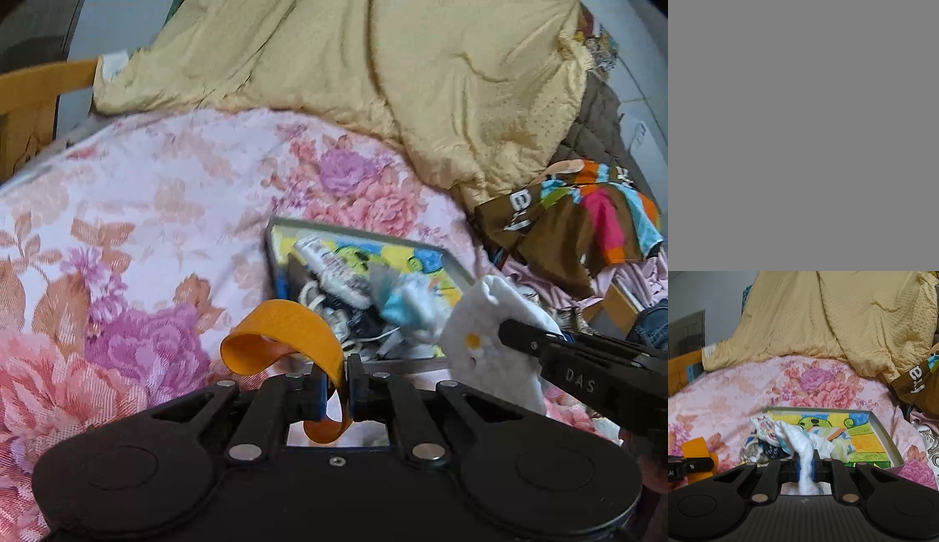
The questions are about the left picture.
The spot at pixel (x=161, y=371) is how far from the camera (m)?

around 0.188 m

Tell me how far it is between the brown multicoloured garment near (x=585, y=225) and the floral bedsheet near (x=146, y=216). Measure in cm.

around 74.8 cm

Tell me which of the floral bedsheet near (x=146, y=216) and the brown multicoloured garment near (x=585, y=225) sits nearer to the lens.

the floral bedsheet

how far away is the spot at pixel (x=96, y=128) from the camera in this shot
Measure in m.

around 0.351 m

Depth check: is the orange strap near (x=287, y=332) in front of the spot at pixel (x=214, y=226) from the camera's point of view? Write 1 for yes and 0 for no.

1

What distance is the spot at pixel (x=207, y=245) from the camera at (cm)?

around 31.3 cm

